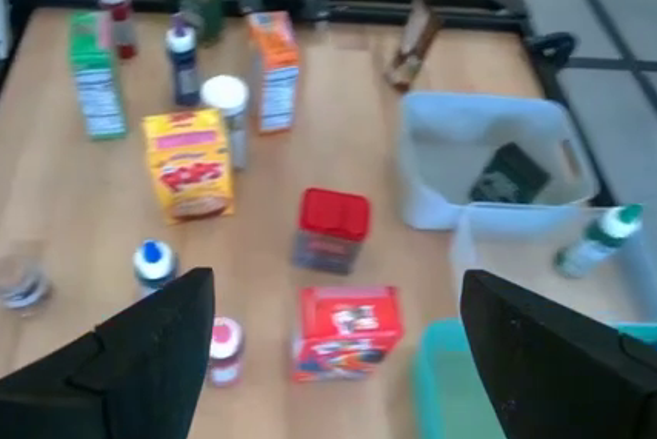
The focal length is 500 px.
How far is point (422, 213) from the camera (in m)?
0.536
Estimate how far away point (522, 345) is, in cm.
8.3
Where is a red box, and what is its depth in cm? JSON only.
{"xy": [343, 328], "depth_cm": 35.8}
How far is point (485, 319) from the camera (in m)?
0.095
